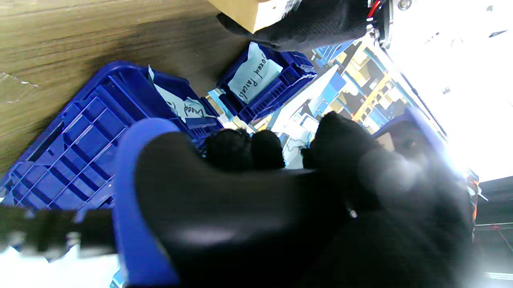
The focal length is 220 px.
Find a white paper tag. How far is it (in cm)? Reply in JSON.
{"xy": [259, 70], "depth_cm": 52.7}
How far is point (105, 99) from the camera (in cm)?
23.7
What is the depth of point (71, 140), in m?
0.248
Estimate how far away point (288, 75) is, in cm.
51.7
